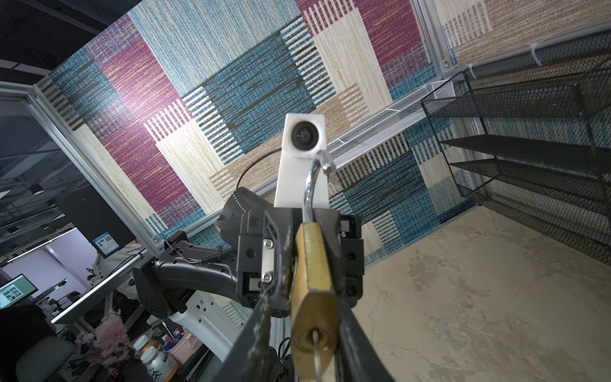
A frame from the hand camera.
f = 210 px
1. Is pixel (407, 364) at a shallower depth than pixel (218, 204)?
Yes.
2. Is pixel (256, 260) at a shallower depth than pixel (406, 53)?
Yes.
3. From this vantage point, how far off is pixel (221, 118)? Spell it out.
Sixty-three centimetres.
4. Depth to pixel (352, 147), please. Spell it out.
Sixty-one centimetres.
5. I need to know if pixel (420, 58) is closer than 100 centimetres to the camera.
Yes.
